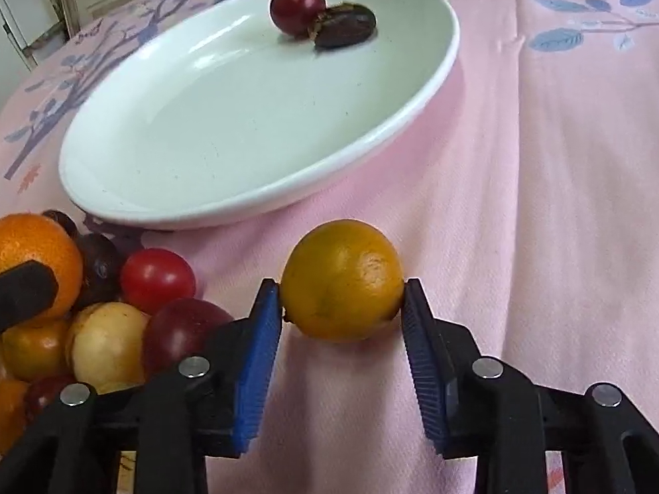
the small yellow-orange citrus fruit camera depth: 4.4 inches.
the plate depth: 9.1 inches.
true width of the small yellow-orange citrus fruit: 1.4 inches.
